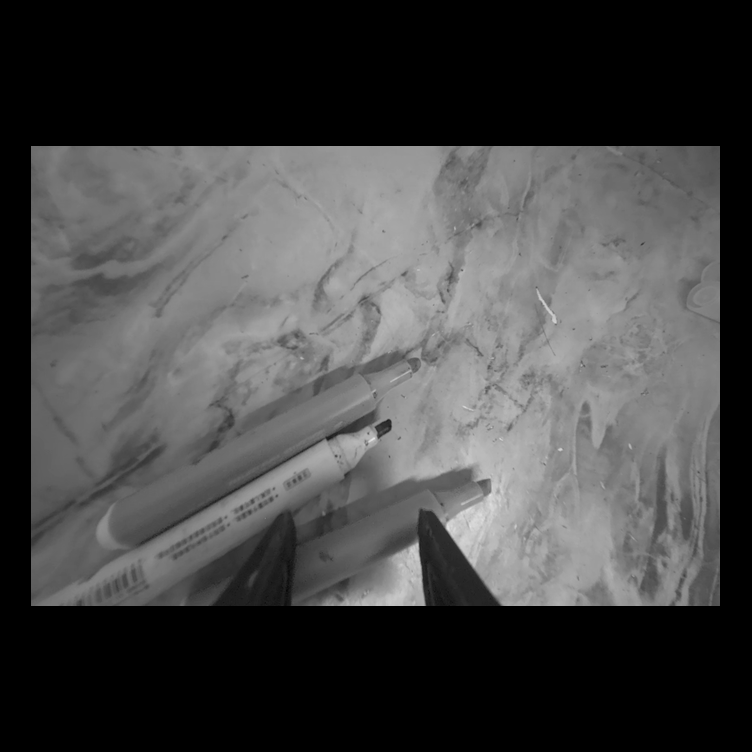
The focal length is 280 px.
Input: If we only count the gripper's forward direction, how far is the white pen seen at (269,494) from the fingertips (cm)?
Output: 0.5 cm.
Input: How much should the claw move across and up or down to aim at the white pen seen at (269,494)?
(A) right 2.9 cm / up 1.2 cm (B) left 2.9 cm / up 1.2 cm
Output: B
